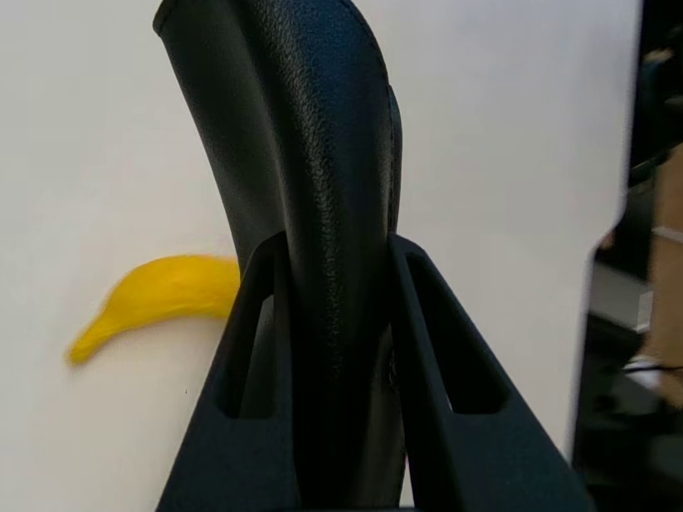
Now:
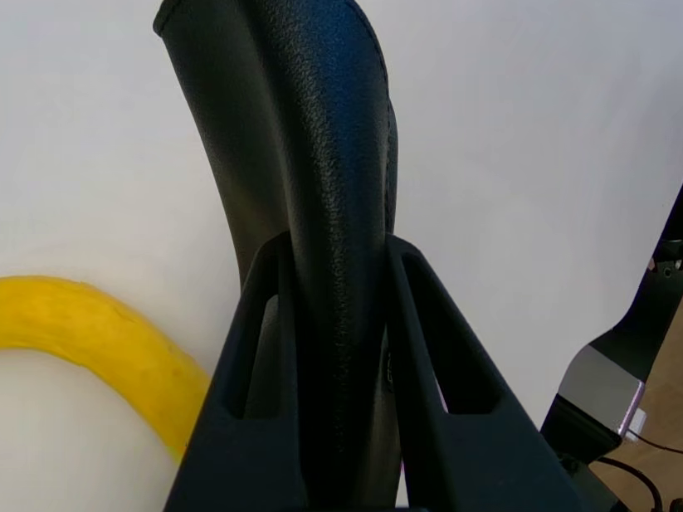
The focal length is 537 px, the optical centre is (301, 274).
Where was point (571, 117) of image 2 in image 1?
[531, 79]
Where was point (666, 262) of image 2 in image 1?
[636, 186]
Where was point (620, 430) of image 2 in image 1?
[638, 328]
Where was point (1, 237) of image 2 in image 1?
[133, 242]
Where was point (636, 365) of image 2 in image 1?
[638, 268]
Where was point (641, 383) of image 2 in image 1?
[646, 288]
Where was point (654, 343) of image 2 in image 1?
[645, 254]
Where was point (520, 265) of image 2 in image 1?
[527, 194]
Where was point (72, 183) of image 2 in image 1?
[177, 192]
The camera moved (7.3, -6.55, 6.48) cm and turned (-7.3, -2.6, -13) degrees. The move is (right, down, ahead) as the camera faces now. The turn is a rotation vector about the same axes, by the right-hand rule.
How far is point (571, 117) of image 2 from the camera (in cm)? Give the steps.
In image 1: (531, 79)
Lens distortion: small
With the camera's turn undone = (531, 79) rotated by (7.3, 2.6, 13) degrees = (622, 58)
Parallax in y = 58 − 117 = -59 px
Pixels from centre = 58 − 274 = -216 px
Depth = (focal length × move down − pixels from centre × move ahead) ÷ parallax = (537 × (-6.55) − (-216) × 6.48) ÷ (-59) = (-3517.35 − (-1399.68)) ÷ (-59) = -2117.67 ÷ (-59) = 35.9 cm
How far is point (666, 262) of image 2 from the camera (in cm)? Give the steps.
In image 1: (636, 186)
Lens distortion: small
With the camera's turn undone = (636, 186) rotated by (7.3, 2.6, 13) degrees = (698, 196)
Parallax in y = 196 − 262 = -66 px
Pixels from centre = 196 − 274 = -78 px
Depth = (focal length × move down − pixels from centre × move ahead) ÷ parallax = (537 × (-6.55) − (-78) × 6.48) ÷ (-66) = (-3517.35 − (-505.44)) ÷ (-66) = -3011.91 ÷ (-66) = 45.6 cm
